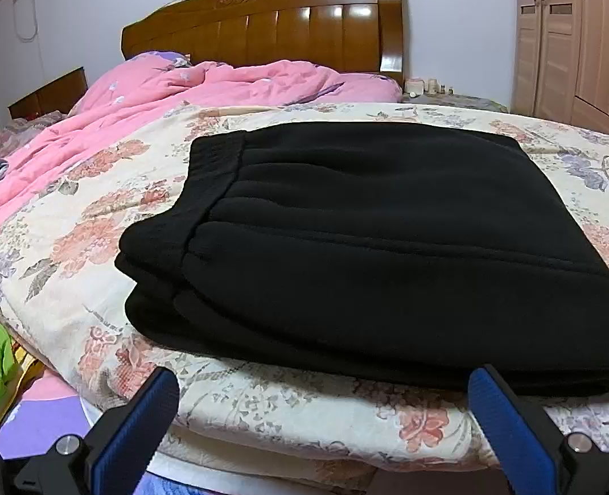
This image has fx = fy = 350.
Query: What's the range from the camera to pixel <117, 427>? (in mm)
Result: ~71 millimeters.
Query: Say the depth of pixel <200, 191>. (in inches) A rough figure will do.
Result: ~9 inches.
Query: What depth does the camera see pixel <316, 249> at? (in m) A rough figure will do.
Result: ~0.17 meters.
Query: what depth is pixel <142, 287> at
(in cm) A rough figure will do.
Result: ~19 centimeters.
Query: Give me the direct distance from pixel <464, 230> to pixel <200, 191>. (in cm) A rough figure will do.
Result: ~17 centimeters.
